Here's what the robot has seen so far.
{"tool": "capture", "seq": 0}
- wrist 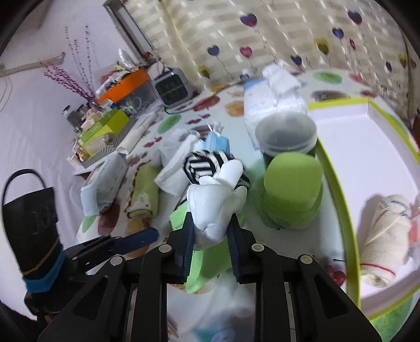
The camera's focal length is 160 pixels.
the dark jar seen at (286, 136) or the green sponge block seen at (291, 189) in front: The green sponge block
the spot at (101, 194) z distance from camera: 28.2 cm
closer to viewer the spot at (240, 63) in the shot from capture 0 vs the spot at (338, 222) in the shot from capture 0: The spot at (338, 222) in the shot from capture 0
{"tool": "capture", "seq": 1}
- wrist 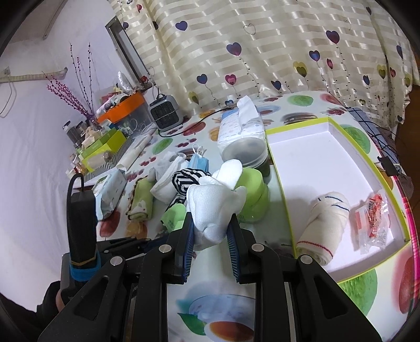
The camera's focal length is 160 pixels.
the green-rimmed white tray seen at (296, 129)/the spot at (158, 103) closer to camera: The green-rimmed white tray seen at (296, 129)
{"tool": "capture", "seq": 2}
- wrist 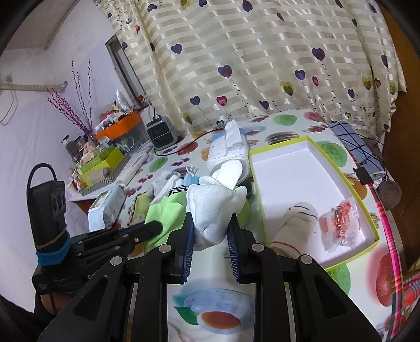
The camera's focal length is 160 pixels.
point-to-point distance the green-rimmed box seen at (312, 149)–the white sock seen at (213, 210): 30.9 cm
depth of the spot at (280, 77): 56.1 cm
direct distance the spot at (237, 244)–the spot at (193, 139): 59.4 cm
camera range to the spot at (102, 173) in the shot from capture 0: 30.2 cm
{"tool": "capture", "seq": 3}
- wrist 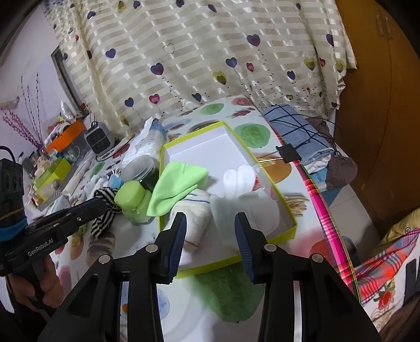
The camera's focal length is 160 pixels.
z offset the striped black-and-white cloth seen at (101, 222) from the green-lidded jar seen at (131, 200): 4.3 cm
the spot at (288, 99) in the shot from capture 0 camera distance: 16.6 cm
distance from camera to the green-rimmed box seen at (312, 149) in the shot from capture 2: 30.0 cm
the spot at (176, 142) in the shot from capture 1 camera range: 49.8 cm
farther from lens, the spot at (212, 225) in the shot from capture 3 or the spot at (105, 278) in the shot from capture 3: The spot at (212, 225) in the shot from capture 3
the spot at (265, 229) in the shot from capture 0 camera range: 15.5 cm
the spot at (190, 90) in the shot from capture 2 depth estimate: 66.6 cm
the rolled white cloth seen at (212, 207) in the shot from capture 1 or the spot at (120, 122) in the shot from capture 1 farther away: The spot at (120, 122) in the shot from capture 1
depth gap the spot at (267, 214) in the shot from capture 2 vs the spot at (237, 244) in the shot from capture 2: 16.7 cm
